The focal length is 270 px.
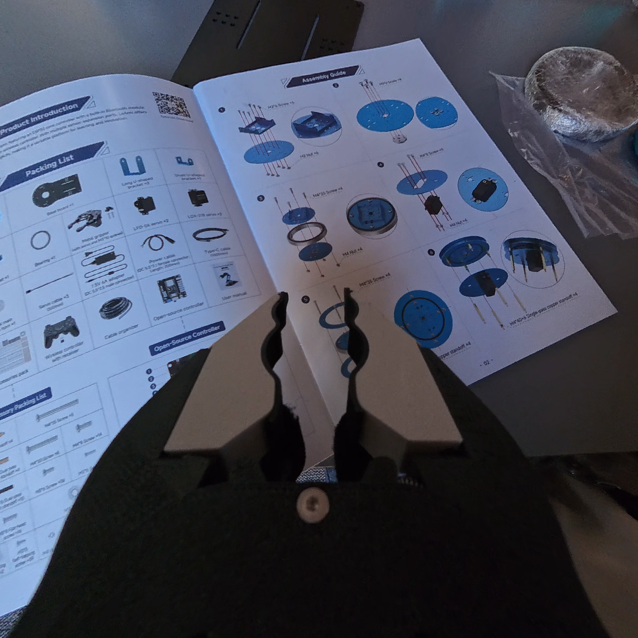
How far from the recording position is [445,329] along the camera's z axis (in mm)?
172

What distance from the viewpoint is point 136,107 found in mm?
181

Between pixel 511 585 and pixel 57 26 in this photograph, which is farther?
pixel 57 26

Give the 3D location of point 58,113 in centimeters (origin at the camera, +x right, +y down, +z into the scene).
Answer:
(-16.8, -13.3, 17.2)

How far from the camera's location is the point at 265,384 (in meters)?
0.079

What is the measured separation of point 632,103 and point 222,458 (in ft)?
1.274

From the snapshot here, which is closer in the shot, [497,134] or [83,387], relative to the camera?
[83,387]

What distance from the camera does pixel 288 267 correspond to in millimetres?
175

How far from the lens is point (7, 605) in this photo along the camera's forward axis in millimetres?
117

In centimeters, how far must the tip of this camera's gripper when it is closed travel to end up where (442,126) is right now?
18.7

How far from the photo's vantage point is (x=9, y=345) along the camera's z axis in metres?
0.140

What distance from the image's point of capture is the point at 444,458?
6.2 centimetres

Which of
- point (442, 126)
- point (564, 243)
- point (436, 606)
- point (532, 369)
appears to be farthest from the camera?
point (442, 126)

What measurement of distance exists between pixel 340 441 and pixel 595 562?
154 millimetres

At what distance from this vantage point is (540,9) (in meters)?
0.267

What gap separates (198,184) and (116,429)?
0.152m

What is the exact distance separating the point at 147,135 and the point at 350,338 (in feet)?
0.631

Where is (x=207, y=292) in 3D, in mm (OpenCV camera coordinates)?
(-64, -15, 154)

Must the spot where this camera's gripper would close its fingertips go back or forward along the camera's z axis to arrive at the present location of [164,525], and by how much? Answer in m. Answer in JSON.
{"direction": "back", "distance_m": 0.106}

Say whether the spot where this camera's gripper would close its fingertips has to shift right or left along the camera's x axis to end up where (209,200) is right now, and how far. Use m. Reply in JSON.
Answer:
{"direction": "left", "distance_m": 0.072}

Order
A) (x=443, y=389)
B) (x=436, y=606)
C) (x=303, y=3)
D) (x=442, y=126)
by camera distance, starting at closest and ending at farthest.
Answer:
(x=436, y=606)
(x=443, y=389)
(x=442, y=126)
(x=303, y=3)

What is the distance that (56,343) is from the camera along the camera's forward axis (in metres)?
0.140

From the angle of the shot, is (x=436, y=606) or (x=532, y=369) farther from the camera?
(x=532, y=369)

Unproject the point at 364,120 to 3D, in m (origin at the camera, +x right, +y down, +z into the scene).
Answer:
(0.036, -0.158, 0.214)

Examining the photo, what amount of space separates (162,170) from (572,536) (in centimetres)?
32.7

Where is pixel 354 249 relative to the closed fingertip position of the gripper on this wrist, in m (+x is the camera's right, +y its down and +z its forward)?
(0.024, -0.033, 0.030)
